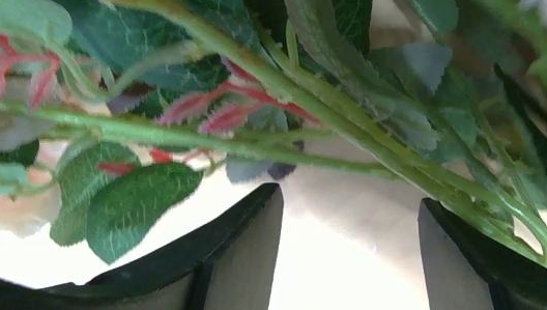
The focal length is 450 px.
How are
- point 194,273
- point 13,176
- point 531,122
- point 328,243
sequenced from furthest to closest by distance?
1. point 328,243
2. point 13,176
3. point 531,122
4. point 194,273

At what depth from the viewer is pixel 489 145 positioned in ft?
0.395

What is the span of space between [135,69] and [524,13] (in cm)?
10.1

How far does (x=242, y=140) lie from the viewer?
0.442 feet

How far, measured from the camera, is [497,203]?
12.4cm

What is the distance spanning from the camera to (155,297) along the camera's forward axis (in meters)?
0.068

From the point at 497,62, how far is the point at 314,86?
0.051m

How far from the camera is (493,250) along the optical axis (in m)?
0.090

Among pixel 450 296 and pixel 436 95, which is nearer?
pixel 450 296

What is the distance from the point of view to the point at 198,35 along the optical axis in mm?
117

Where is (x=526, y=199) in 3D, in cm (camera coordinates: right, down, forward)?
(7.4, 1.3, 12.0)

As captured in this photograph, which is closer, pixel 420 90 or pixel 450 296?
pixel 450 296

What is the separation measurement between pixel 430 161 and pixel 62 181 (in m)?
0.110

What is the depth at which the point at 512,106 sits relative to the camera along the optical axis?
0.114 meters

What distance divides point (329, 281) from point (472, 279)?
0.094 m

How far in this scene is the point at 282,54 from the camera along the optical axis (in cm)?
12.0

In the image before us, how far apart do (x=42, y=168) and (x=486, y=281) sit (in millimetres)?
127

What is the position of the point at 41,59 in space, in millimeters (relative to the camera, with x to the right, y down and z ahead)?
(-59, -25, 126)

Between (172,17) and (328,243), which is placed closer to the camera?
(172,17)

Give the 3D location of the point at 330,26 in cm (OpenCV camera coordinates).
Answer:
(1.5, -3.3, 11.5)

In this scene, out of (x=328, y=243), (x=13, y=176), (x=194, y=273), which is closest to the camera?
(x=194, y=273)

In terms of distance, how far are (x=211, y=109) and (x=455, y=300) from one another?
8.1 centimetres

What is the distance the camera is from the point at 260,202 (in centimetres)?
13.8
